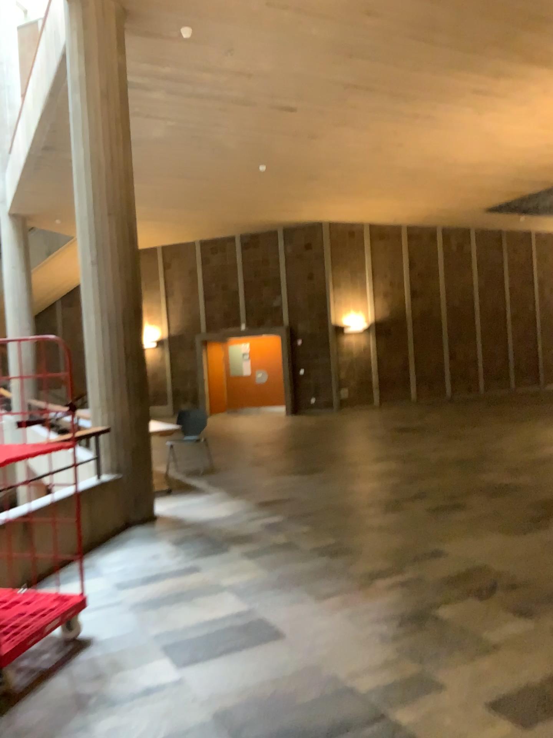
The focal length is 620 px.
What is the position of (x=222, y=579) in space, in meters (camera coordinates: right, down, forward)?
(-0.37, 1.40, 4.11)

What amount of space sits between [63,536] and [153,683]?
104 cm

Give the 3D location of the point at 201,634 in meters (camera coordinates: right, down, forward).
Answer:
(-0.40, 1.42, 3.30)

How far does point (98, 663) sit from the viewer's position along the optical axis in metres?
3.06

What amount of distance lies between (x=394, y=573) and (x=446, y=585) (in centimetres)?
37

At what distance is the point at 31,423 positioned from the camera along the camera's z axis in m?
3.50

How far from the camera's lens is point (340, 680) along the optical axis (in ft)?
9.06

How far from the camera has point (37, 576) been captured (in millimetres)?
4035

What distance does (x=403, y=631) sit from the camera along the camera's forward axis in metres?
3.20

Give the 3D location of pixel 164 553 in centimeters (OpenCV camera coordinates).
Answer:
(-85, 140, 467)

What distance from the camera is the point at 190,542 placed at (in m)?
4.93

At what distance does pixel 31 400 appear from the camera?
354 centimetres

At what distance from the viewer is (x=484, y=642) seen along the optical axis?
303 centimetres

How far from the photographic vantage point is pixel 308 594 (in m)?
3.78
